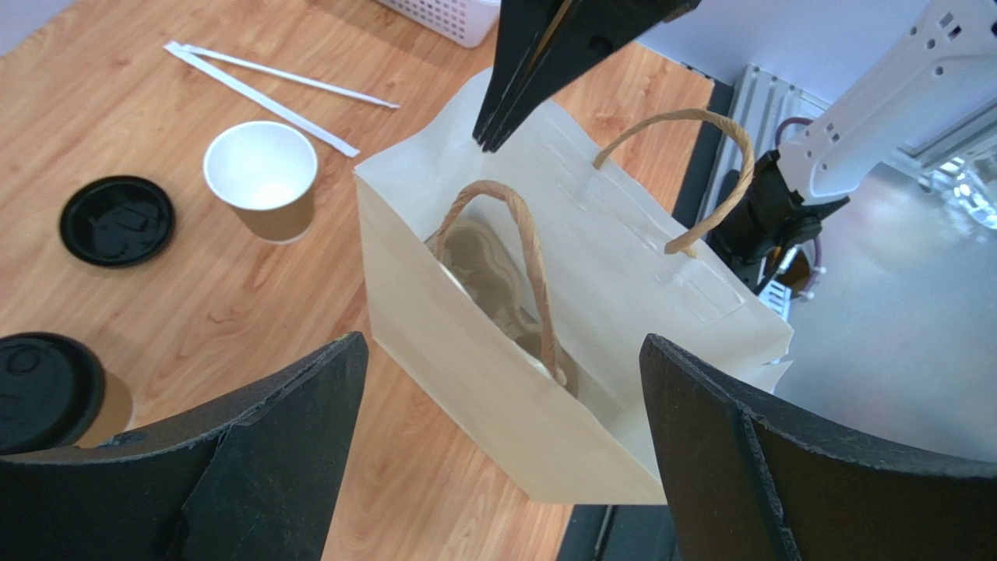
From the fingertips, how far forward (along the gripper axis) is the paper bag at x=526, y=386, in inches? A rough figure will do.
2 inches ahead.

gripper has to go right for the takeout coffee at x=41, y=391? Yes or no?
No

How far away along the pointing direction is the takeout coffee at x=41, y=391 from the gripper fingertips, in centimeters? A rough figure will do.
That'd be 7 centimeters.

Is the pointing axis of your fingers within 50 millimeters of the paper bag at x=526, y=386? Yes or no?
No

